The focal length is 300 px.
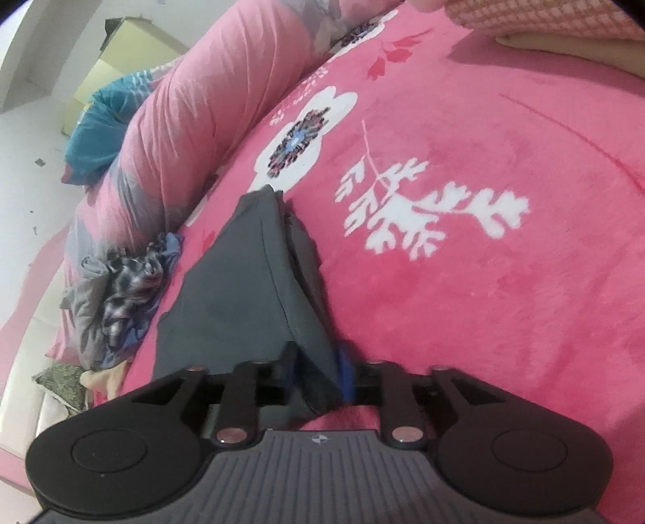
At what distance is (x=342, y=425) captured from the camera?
0.117 m

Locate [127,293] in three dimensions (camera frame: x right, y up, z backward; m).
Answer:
(-0.414, -0.033, -0.555)

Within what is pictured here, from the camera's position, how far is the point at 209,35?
48.6 cm

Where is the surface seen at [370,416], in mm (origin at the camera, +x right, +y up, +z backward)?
(20, -57, -113)

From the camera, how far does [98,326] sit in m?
0.566

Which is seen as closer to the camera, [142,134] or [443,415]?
[443,415]

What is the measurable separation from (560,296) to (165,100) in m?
0.731

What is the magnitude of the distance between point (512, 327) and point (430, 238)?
0.223ft

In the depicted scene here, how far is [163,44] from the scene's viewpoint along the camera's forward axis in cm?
134.3

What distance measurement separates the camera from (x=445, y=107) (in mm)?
203

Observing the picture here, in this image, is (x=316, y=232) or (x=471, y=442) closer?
(x=471, y=442)

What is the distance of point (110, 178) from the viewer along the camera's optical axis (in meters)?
0.624

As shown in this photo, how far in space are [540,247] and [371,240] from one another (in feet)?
0.338

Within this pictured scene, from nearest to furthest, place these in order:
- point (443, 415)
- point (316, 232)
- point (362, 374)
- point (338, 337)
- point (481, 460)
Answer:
1. point (481, 460)
2. point (443, 415)
3. point (362, 374)
4. point (338, 337)
5. point (316, 232)

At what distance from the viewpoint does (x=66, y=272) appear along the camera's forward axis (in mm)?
663

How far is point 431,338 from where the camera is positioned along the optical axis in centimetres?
12.2

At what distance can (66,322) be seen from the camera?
670mm

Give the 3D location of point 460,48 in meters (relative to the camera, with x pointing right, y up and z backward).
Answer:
(0.156, 0.256, -0.236)

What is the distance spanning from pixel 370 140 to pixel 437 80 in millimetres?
99

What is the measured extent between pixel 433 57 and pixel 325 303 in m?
0.317

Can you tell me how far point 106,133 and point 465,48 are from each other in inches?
34.51

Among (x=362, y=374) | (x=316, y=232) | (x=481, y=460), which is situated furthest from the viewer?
(x=316, y=232)

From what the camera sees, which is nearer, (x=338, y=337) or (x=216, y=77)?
(x=338, y=337)
